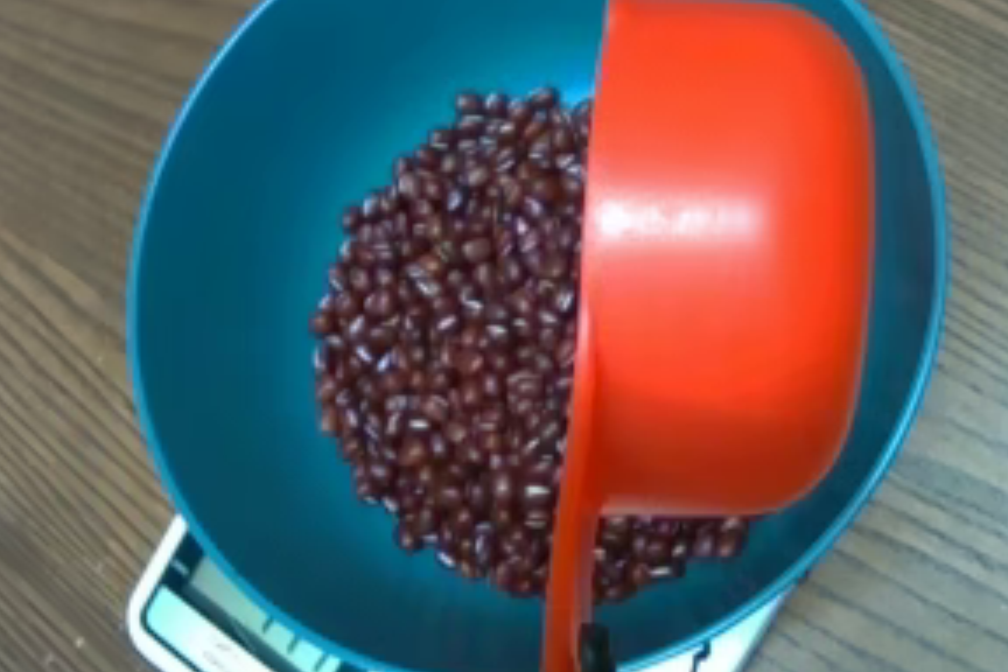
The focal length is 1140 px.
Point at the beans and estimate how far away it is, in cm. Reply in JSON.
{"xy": [435, 369], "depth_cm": 27.5}
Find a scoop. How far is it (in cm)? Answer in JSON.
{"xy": [712, 264], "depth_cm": 9.4}
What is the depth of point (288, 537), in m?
0.245
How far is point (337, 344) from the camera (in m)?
0.282
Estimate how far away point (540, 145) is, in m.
0.287
